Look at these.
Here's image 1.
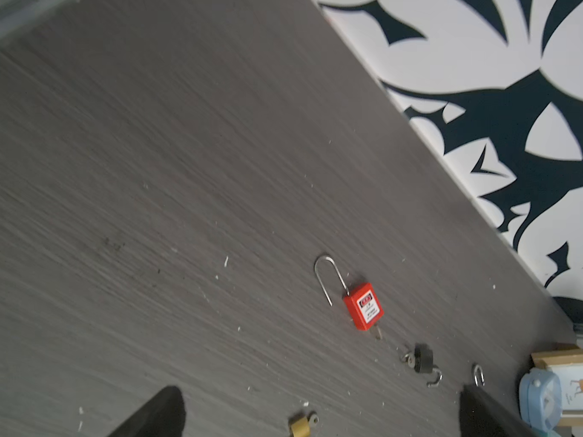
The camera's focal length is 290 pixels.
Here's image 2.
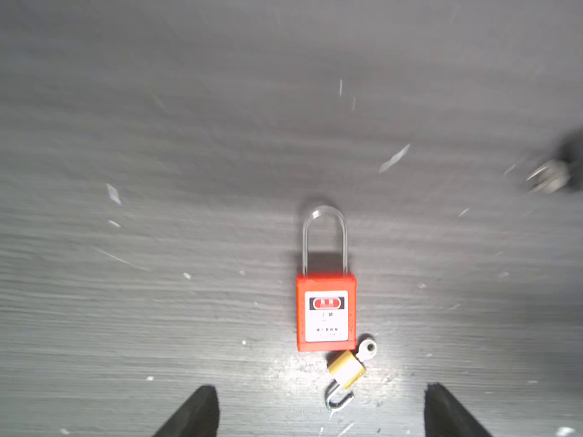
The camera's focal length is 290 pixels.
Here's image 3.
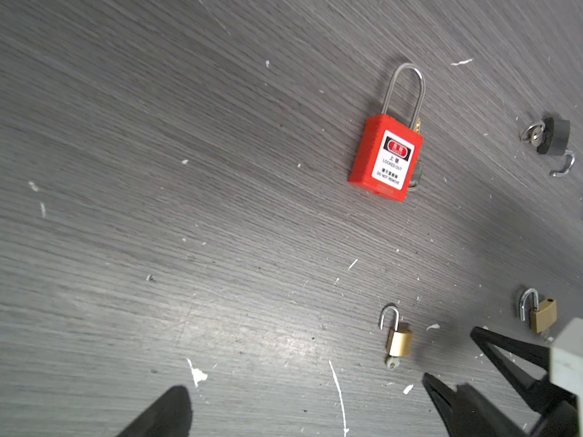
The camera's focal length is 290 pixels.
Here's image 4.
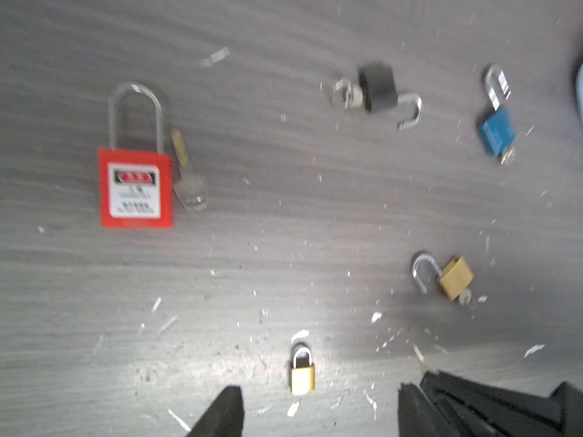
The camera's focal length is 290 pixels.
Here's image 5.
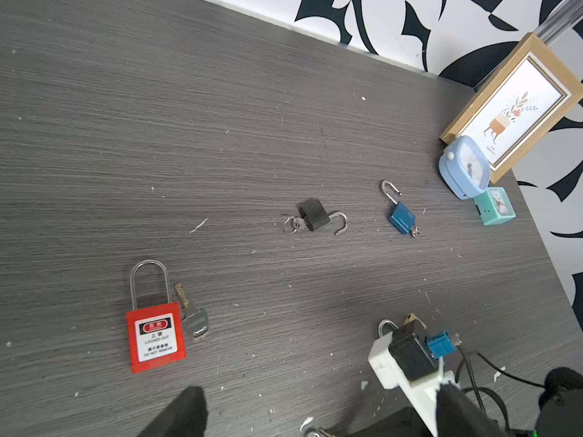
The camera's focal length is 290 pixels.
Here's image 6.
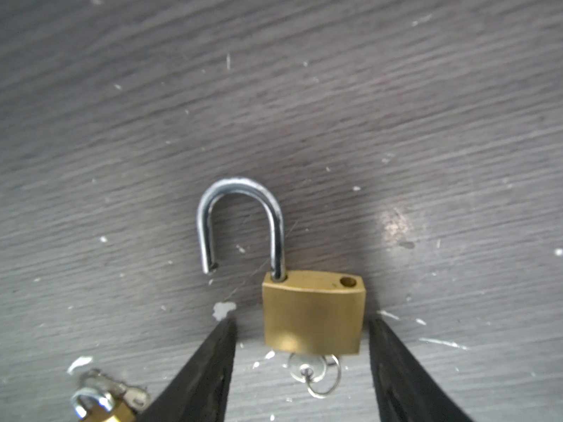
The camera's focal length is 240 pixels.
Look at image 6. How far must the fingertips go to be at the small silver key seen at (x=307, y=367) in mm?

18 millimetres

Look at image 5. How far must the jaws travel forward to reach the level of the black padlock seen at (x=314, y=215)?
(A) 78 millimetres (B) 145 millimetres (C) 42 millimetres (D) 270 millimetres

(D) 270 millimetres

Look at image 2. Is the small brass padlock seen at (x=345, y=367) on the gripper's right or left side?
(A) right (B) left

(A) right

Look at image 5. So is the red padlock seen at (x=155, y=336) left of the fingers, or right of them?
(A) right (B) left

(B) left

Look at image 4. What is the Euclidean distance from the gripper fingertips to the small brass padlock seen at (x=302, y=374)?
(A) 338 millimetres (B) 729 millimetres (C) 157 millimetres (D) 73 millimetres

(C) 157 millimetres

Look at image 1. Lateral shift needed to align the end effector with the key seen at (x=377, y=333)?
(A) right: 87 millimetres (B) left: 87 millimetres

(A) right: 87 millimetres

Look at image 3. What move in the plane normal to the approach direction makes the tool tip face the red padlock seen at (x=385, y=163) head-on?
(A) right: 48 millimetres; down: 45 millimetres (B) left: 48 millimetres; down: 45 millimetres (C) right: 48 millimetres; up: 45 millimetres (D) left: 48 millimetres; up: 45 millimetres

(C) right: 48 millimetres; up: 45 millimetres

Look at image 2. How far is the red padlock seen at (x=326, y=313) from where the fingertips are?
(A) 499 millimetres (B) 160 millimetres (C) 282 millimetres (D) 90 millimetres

(D) 90 millimetres

